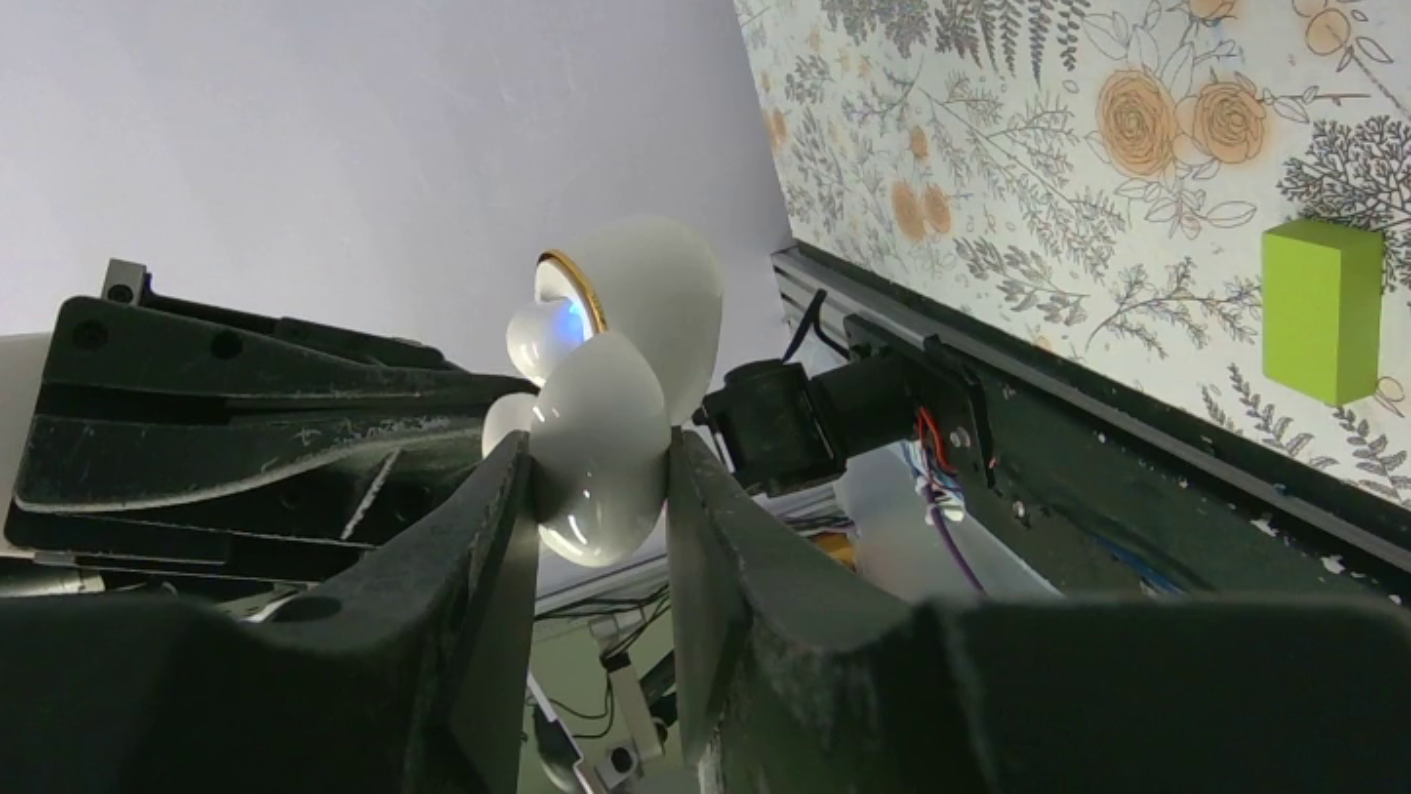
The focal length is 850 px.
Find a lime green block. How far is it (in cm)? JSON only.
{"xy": [1320, 295], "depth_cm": 23.5}
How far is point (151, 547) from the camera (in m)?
0.207
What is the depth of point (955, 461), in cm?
54.6
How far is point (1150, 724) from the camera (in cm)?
3.1
